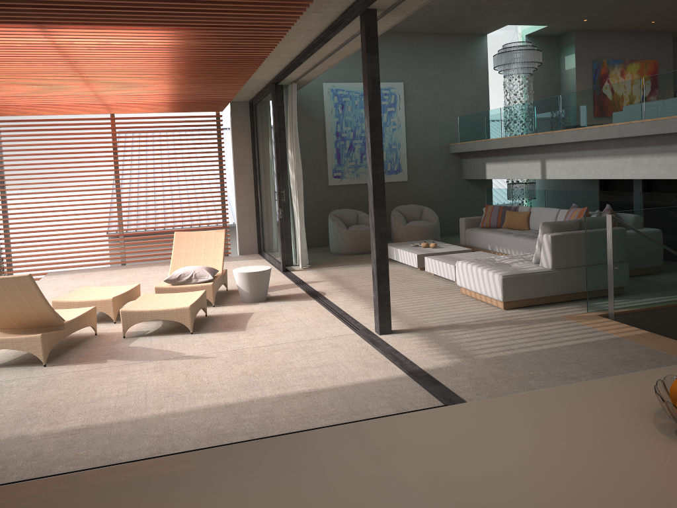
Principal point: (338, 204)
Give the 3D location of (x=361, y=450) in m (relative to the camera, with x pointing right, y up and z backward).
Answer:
(0.05, -0.55, -1.31)

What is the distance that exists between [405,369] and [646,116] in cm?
535

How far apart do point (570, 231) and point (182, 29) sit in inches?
174

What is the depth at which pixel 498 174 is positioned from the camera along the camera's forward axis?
11.3 metres

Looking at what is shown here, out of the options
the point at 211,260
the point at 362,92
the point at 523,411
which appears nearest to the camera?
the point at 523,411

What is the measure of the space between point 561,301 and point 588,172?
3.35 meters

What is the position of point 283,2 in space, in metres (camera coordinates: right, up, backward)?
(-0.39, 1.46, -4.21)

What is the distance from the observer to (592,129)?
8325mm

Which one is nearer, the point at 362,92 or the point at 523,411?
the point at 523,411

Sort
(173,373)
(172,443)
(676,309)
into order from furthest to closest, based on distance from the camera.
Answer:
(676,309) → (173,373) → (172,443)

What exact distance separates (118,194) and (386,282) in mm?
7094

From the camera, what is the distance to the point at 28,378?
472 cm

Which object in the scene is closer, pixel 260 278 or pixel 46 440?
pixel 46 440

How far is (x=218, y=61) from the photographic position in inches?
247

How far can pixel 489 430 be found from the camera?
138 centimetres

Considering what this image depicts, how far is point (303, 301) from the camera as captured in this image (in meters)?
7.00

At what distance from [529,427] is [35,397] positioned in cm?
406

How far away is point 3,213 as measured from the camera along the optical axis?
33.6ft

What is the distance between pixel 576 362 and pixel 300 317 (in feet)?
9.44

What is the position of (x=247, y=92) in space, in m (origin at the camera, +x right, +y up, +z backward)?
(-1.58, 1.94, -10.14)

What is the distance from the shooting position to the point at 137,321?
5766 mm

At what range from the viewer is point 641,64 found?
43.3 feet

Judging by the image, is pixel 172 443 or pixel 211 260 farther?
pixel 211 260
